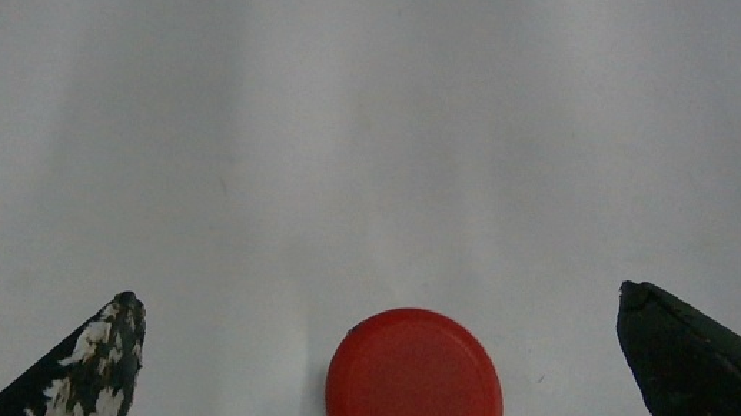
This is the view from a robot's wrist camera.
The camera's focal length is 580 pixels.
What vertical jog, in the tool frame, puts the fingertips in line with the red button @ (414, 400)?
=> Down 36 millimetres.
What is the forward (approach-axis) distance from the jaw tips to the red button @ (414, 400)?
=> 9 millimetres.
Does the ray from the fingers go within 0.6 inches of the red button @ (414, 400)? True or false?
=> False.
